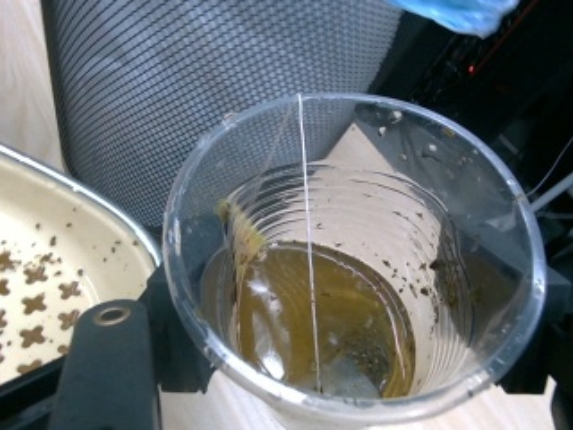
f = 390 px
Distance from the spot at (x=452, y=56) to the spot at (x=11, y=350), in meters? -> 2.022
Where along the depth axis is the spot at (x=165, y=140), counting from the camera, in meters? -> 0.213
nearer the camera? the spot at (x=452, y=56) or the spot at (x=11, y=350) -> spot at (x=11, y=350)
What's the distance from my viewpoint to the spot at (x=185, y=104), in meters? -> 0.200
Work out whether the spot at (x=480, y=18) or the spot at (x=226, y=70) is the more distant one. -> spot at (x=226, y=70)
i need the depth for the spot at (x=67, y=242)
In meters, please. -> 0.144
Quick check: how far is the spot at (x=165, y=140) from the spot at (x=67, y=242), in meters? -> 0.086
